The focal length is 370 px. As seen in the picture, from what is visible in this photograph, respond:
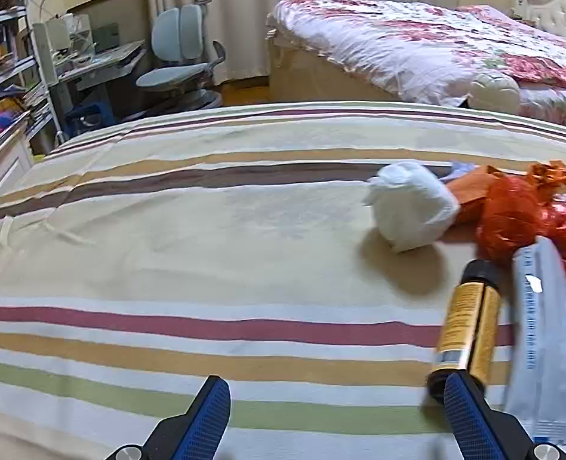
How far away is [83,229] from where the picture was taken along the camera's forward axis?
0.254 m

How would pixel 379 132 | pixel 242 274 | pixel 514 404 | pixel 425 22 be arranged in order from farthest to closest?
pixel 425 22 → pixel 379 132 → pixel 242 274 → pixel 514 404

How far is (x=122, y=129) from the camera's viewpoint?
44.0 centimetres

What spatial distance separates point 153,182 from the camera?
293 millimetres

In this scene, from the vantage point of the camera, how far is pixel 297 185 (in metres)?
0.259

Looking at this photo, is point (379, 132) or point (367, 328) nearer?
point (367, 328)

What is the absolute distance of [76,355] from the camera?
6.34 inches

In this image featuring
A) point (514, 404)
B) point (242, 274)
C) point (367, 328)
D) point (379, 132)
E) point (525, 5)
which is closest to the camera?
point (514, 404)

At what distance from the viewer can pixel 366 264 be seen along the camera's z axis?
0.188m

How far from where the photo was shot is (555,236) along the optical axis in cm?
15.0

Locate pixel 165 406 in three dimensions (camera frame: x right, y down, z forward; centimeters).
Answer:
(-5.1, 7.1, 13.5)

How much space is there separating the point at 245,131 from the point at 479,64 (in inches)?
20.32

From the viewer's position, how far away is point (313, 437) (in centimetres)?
11.8

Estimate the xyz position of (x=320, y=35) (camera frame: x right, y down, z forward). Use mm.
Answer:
(101, -650, 1092)

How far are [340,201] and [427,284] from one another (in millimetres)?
88

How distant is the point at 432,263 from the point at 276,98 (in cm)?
218.7

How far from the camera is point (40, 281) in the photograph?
21.2 centimetres

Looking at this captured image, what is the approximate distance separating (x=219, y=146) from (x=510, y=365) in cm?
29.1

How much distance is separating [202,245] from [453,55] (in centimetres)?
67.4

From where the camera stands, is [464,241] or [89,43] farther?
[89,43]

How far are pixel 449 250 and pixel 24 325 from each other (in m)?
0.260

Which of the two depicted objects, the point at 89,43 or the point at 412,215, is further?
the point at 89,43

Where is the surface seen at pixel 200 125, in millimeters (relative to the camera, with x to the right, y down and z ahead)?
(-92, -117, 390)
